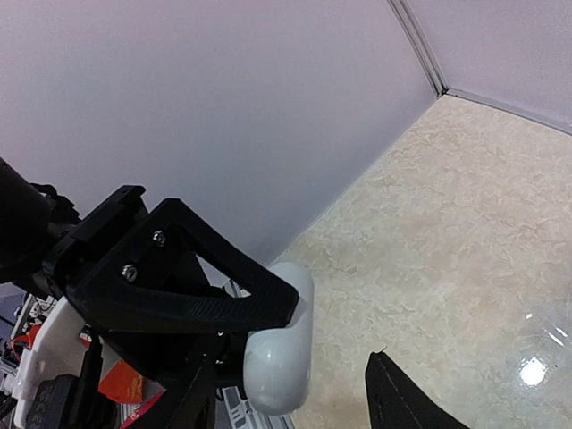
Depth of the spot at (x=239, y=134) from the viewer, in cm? 59.3 cm
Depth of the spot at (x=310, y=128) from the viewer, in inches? 25.2 in
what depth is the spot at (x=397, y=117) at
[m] 0.703 m
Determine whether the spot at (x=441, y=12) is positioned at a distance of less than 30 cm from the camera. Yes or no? No
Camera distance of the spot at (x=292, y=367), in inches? 3.6 in
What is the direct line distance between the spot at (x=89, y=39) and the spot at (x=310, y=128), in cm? 48.2 cm
